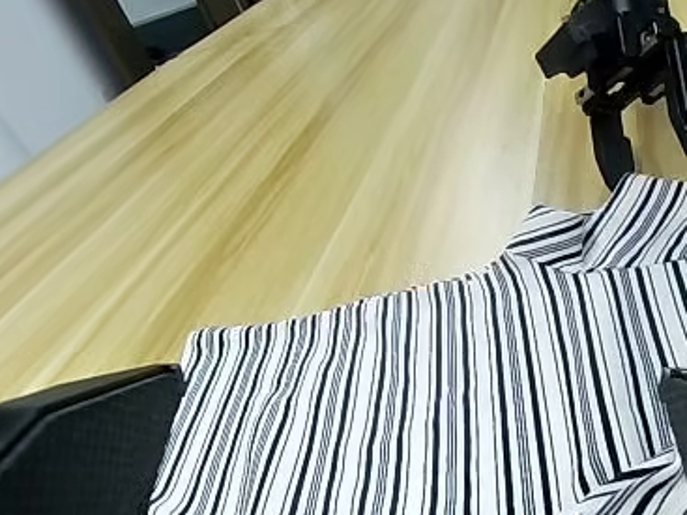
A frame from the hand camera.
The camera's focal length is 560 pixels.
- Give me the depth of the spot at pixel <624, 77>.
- 14.7 inches
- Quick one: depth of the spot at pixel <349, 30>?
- 46.6 inches
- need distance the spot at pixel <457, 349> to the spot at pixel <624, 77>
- 8.5 inches
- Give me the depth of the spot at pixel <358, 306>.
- 15.3 inches
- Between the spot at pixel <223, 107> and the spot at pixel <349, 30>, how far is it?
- 13.4 inches
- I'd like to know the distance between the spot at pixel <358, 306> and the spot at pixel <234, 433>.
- 4.6 inches
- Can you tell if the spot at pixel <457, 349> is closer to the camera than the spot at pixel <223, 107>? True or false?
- true
